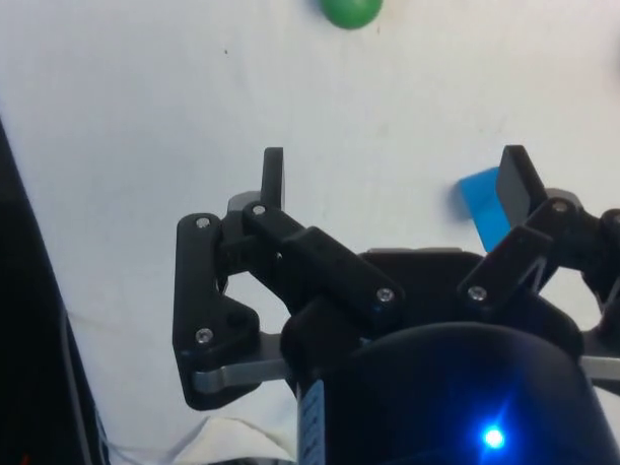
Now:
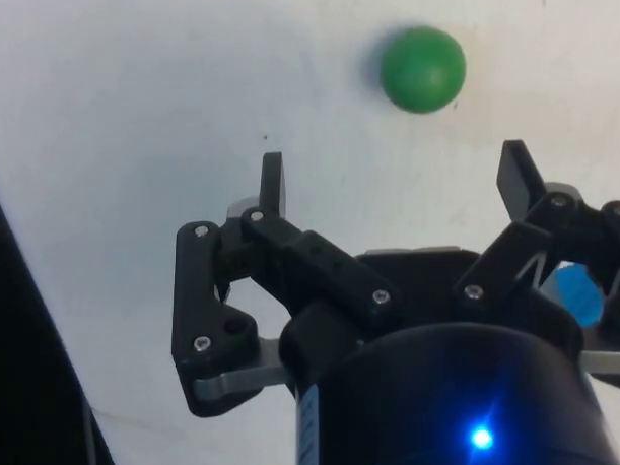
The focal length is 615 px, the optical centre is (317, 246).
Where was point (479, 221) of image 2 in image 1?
[400, 133]
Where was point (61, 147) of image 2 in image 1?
[53, 58]
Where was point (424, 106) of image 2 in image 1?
[352, 22]
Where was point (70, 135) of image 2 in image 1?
[61, 47]
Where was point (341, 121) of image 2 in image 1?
[288, 40]
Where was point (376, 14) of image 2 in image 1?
out of view
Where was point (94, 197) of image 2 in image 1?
[79, 104]
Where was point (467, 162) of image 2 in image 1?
[389, 80]
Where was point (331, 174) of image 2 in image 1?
[280, 88]
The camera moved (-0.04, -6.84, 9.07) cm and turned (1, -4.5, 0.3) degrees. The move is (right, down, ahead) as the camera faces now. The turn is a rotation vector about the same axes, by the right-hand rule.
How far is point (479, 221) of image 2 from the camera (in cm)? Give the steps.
Same point in image 1: (400, 133)
Lens distortion: small
Corrected for the turn = (400, 133) rotated by (-1, 4.5, -0.3) degrees = (449, 142)
Parallax in y = 142 - 221 = -79 px
Pixels from centre = 142 - 246 = -104 px
Depth = (focal length · move down - pixels from centre · move ahead) / parallax = (615 · (-6.84) - (-104) · 9.07) / (-79) = (-4206.6 - (-943.28)) / (-79) = -3263.32 / (-79) = 41.3 cm
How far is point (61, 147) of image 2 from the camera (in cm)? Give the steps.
Same point in image 1: (53, 58)
Lens distortion: small
Corrected for the turn = (53, 58) rotated by (-1, 4.5, -0.3) degrees = (109, 76)
Parallax in y = 76 - 147 = -71 px
Pixels from centre = 76 - 246 = -170 px
Depth = (focal length · move down - pixels from centre · move ahead) / parallax = (615 · (-6.84) - (-170) · 9.07) / (-71) = (-4206.6 - (-1541.9)) / (-71) = -2664.7 / (-71) = 37.5 cm
